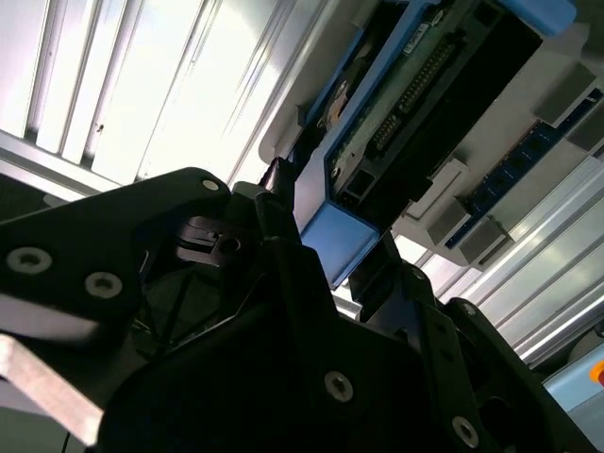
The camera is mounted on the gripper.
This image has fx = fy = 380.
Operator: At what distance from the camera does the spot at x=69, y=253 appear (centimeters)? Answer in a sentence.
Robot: Along the camera's viewing axis, the spot at x=69, y=253 is 6.7 centimeters out.
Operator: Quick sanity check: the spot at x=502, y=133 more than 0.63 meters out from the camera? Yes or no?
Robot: No.
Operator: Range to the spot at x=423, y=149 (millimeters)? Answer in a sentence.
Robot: Relative to the camera, the spot at x=423, y=149 sits at a depth of 112 millimeters.
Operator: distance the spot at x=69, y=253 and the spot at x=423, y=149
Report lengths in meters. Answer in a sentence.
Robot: Measured in 3D, the distance from the spot at x=69, y=253 to the spot at x=423, y=149 is 0.095 meters.
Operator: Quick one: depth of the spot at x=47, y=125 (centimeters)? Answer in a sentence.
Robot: Relative to the camera, the spot at x=47, y=125 sits at a depth of 26.4 centimeters.
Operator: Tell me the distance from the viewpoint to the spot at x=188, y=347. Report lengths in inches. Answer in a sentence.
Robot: The depth of the spot at x=188, y=347 is 2.7 inches.
